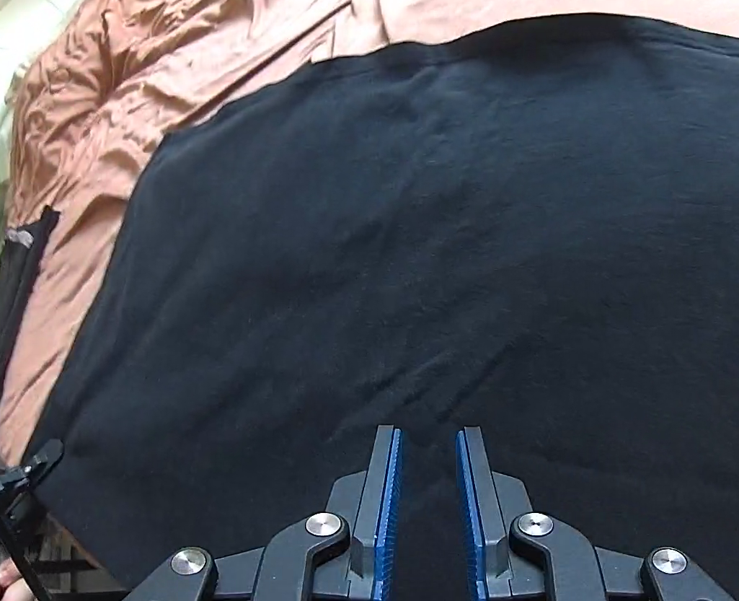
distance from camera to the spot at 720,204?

180 millimeters.

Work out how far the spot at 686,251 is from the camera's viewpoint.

182 millimeters.

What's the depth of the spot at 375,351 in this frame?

248 millimeters.

